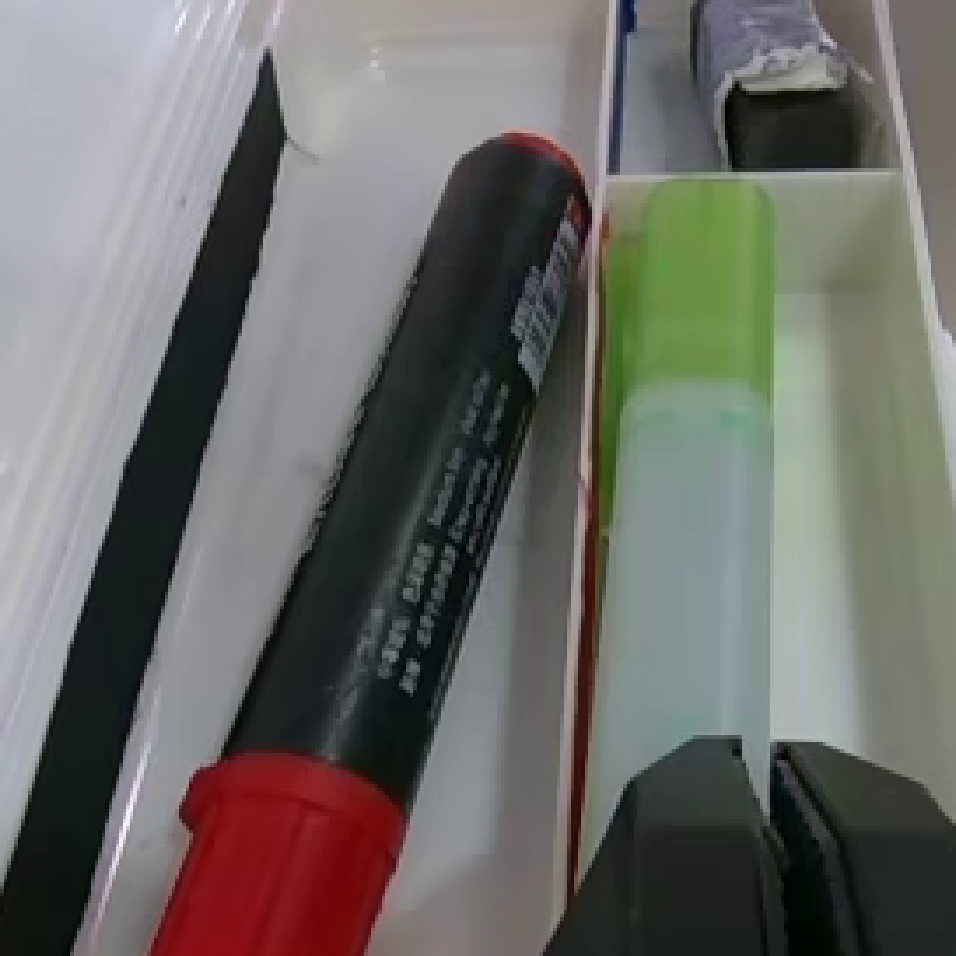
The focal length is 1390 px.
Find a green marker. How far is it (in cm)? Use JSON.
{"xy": [695, 534], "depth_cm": 13.2}
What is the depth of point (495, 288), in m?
0.157
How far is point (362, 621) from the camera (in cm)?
13.1
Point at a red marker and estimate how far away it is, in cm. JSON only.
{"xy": [369, 646], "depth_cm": 13.0}
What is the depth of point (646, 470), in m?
0.137
